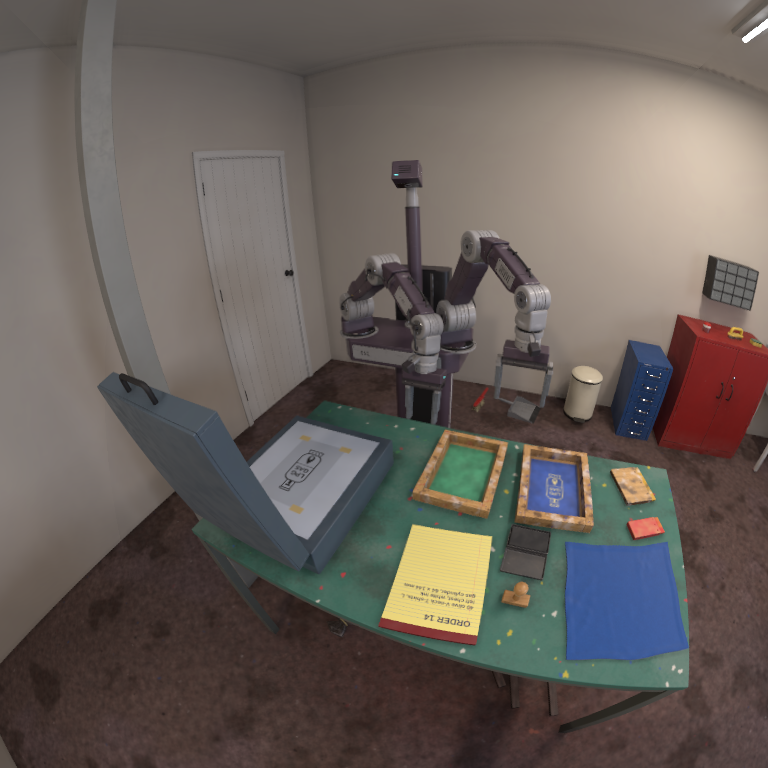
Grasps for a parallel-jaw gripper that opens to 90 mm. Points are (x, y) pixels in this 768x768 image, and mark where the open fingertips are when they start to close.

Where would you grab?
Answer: [[504, 585], [533, 599]]

